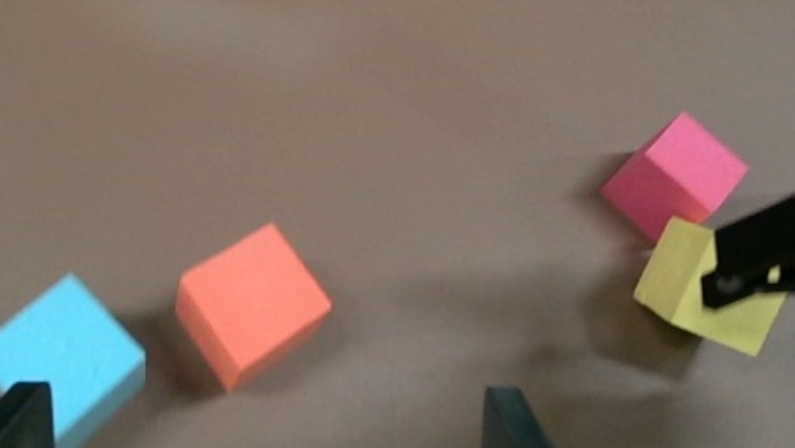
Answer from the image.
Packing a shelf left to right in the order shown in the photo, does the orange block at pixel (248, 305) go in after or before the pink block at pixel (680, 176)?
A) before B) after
A) before
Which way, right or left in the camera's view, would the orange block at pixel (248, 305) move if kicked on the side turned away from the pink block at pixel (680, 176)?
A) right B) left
A) right
